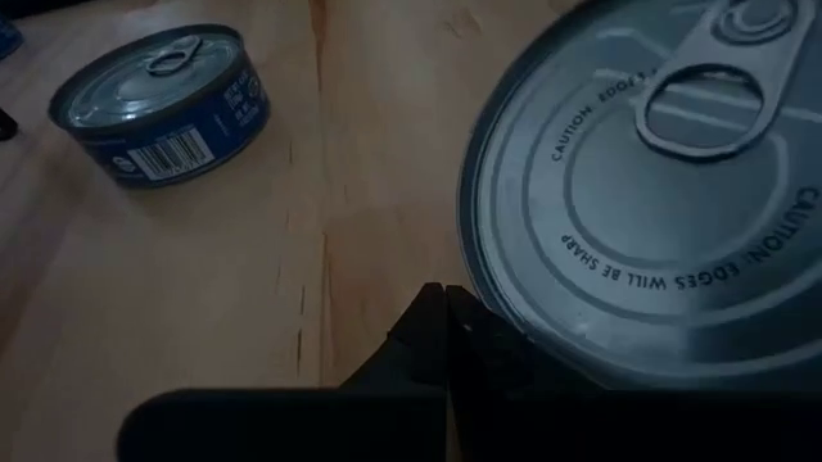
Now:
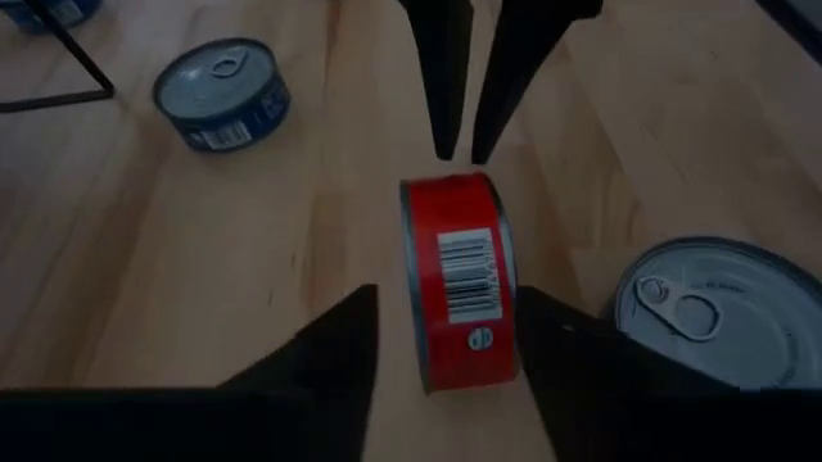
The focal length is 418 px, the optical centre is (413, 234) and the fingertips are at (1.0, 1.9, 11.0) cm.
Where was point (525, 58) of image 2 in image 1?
out of view
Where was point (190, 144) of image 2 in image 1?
[118, 178]
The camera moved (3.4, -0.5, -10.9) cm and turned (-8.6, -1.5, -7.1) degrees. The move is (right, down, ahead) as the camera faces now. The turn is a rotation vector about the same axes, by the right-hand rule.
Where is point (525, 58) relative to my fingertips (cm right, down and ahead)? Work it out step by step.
In image 1: out of view, so can't triangulate
Estimated depth ≈ 14.8 cm
Right of the camera = (x - centre x) · depth / focal length = (525 - 413) · 14.8 / 418 = 4.0 cm
Down from the camera = (y - centre y) · depth / focal length = (58 - 234) · 14.8 / 418 = -6.2 cm
From the fingertips = (right, down, depth) - fingertips = (4.0, -6.2, 14.8) - (1.0, 1.9, 11.0) = (3.0, -8.1, 3.8) cm
Between the fingers? no
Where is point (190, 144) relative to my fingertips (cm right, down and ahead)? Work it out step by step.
In image 1: (118, 178)
Lens distortion: small
Corrected for the turn = (118, 178) rotated by (8.6, 1.5, 7.1) degrees = (136, 77)
Disparity in y = 77 - 144 = -67 px
Pixels from centre = 77 - 234 = -157 px
Depth = (focal length · move down - pixels from centre · move ahead) / disparity = (418 · (-0.5) - (-157) · (-10.9)) / (-67) = (-209 - 1711.3) / (-67) = -1920.3 / (-67) = 28.7 cm
Right of the camera ≈ -15.5 cm
Down from the camera ≈ -6.3 cm
From the fingertips = (right, down, depth) - fingertips = (-15.5, -6.3, 28.7) - (1.0, 1.9, 11.0) = (-16.5, -8.2, 17.7) cm
Between the fingers? no
